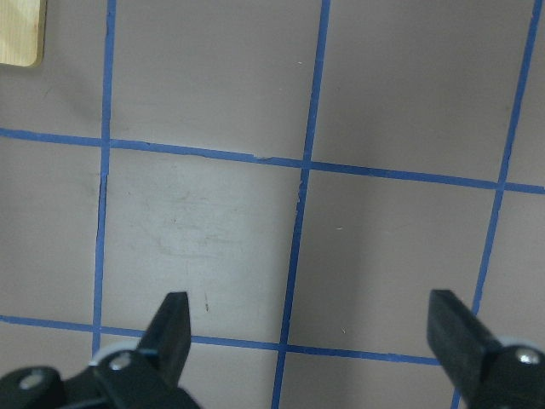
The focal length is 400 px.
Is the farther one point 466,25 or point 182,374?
point 182,374

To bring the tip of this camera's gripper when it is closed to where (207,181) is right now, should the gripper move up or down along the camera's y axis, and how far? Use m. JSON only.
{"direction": "up", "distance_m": 0.064}

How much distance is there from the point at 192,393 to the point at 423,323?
31.1 centimetres

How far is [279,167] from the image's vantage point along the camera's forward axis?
18.55 inches

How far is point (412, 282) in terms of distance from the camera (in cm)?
49.6

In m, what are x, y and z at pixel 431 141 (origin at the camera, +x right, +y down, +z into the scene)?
(0.179, -0.072, 0.468)

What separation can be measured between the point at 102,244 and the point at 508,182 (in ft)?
1.628

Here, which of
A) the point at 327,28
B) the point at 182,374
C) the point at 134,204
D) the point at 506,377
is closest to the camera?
the point at 506,377

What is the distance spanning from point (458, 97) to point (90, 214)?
45.5 centimetres

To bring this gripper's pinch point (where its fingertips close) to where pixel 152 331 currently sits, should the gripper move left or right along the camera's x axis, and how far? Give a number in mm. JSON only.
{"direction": "left", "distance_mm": 48}

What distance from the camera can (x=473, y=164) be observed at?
47.3 centimetres

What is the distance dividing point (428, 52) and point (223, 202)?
0.293 meters

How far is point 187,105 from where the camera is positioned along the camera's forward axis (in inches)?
18.06

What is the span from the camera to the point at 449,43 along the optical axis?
1.480 feet

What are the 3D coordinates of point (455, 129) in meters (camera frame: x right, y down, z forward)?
(0.206, -0.086, 0.467)

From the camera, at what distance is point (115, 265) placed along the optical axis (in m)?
0.488

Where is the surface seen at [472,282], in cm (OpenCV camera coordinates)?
(24.1, 9.9, 49.7)

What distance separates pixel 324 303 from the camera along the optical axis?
499 millimetres

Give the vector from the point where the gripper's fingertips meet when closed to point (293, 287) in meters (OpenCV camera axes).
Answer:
(0.006, 0.066, 0.336)

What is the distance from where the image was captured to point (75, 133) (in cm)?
46.2

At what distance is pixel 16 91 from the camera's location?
45.4cm

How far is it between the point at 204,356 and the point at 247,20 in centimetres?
41.0

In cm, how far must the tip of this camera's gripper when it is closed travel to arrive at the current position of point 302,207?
32.2

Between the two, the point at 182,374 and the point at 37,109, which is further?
the point at 182,374

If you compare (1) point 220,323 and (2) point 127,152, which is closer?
(2) point 127,152

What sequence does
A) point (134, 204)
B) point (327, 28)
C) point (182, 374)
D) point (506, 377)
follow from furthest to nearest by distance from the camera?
point (182, 374) → point (134, 204) → point (327, 28) → point (506, 377)

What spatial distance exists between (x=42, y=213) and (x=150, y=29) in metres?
0.252
